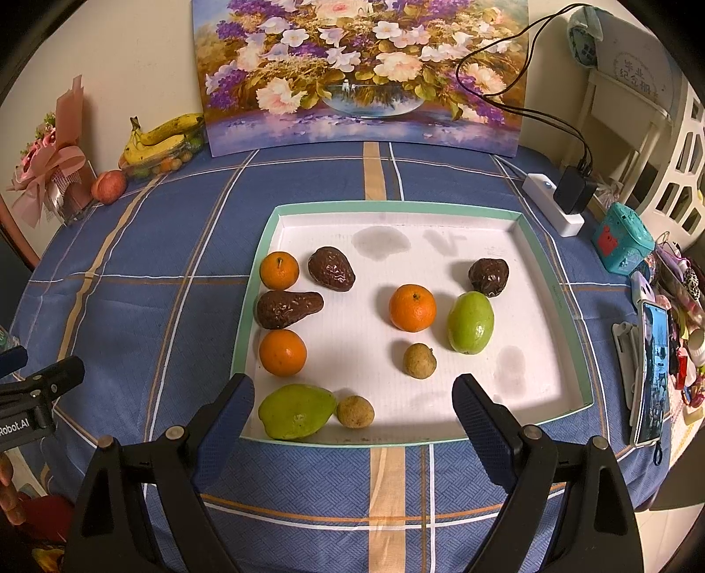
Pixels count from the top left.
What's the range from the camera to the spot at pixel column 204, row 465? 5.8 cm
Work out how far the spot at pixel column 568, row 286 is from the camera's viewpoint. 24.5 cm
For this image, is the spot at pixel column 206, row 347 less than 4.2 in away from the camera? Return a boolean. false
